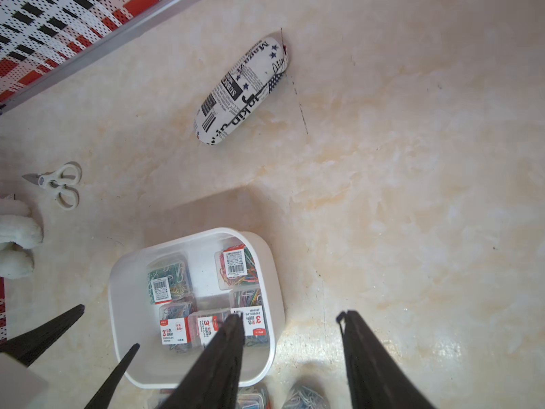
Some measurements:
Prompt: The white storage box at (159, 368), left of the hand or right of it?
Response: left

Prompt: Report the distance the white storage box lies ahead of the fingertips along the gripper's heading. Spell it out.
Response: thirteen centimetres

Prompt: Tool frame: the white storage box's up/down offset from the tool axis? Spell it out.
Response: twenty-five centimetres down

